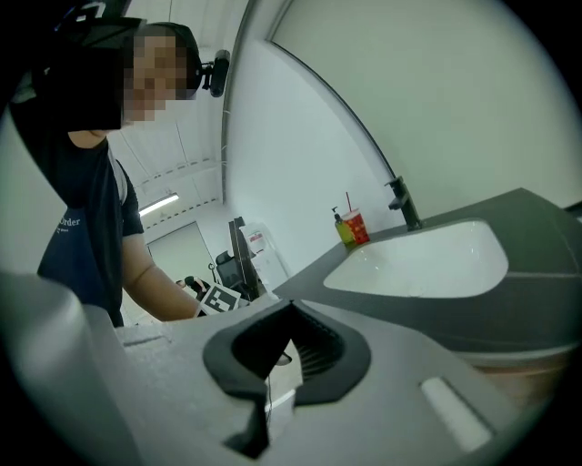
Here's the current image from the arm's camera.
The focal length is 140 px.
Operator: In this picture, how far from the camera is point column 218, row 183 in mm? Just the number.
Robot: 2809
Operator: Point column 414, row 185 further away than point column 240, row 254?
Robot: No.
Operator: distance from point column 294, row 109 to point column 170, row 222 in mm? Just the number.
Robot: 4342
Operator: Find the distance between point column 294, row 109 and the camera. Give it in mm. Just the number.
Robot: 661
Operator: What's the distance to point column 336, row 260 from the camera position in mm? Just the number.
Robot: 508
